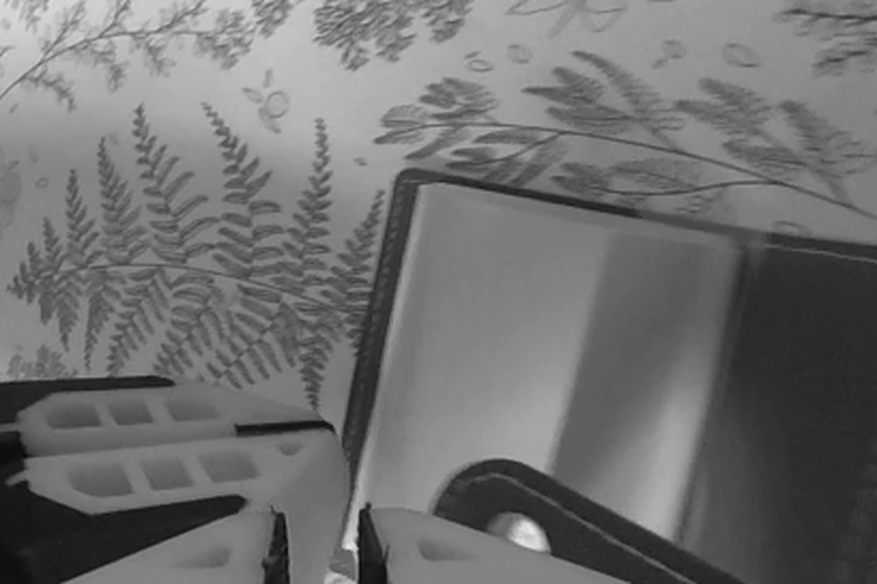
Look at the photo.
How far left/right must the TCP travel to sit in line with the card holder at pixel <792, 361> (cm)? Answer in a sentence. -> The lateral shift required before the jaws line up with the card holder at pixel <792, 361> is 8.9 centimetres right.
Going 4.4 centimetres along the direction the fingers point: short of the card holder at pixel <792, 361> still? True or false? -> True.
